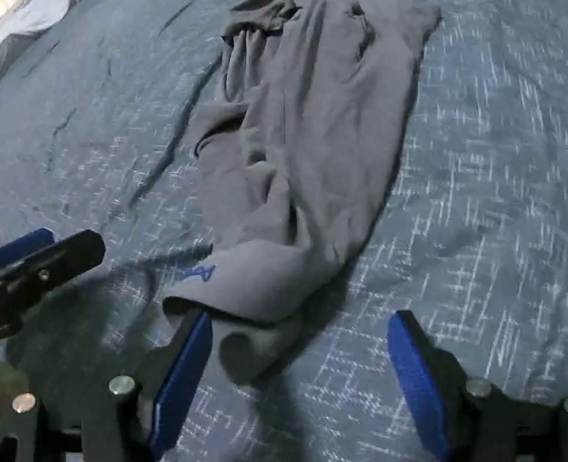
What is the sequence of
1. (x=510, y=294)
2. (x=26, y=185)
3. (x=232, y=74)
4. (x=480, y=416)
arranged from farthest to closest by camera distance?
(x=26, y=185)
(x=232, y=74)
(x=510, y=294)
(x=480, y=416)

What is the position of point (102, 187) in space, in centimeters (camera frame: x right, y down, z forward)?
(-15.8, -3.7, 27.9)

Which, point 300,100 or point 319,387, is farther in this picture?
point 300,100

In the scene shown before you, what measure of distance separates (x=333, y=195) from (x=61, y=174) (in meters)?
0.30

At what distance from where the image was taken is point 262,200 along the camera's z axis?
0.19m

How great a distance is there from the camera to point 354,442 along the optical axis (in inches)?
4.97

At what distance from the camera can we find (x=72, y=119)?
37.3cm

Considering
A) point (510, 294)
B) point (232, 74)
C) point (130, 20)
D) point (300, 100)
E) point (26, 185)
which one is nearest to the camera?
point (510, 294)

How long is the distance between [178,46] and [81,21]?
56.9 cm

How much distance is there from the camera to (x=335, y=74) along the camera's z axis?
21.4cm

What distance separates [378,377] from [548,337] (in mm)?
76

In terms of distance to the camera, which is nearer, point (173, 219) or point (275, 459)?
point (275, 459)

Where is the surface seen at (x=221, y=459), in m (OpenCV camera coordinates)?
(-0.030, 0.106, 0.140)

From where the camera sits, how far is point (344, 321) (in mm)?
155

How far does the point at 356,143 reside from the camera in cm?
19.7

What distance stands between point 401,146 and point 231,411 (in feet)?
0.54

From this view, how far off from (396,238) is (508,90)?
0.13m

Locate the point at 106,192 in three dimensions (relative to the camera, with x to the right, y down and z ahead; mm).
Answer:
(-149, -32, 272)

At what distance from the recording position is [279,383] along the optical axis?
0.15 meters

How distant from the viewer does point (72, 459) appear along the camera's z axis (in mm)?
160

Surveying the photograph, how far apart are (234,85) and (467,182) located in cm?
18.2

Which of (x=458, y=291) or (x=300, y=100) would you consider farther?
(x=300, y=100)

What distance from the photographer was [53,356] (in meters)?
0.21
